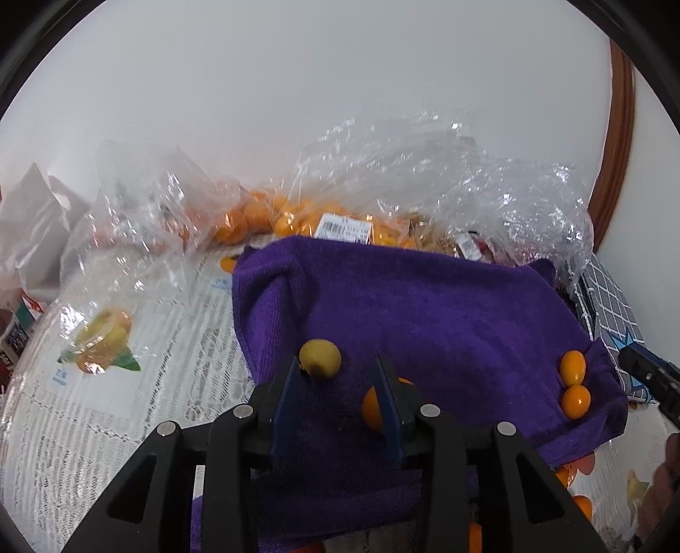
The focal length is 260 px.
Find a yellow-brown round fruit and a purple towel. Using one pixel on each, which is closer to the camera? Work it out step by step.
Yellow-brown round fruit: pixel (319, 356), depth ≈ 15.0 cm
Purple towel: pixel (480, 337), depth ≈ 21.3 cm
Compare the depths: 15.0 < 21.3
Closer to the camera: yellow-brown round fruit
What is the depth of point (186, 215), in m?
0.207
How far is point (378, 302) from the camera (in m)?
0.228
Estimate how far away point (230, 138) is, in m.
0.291
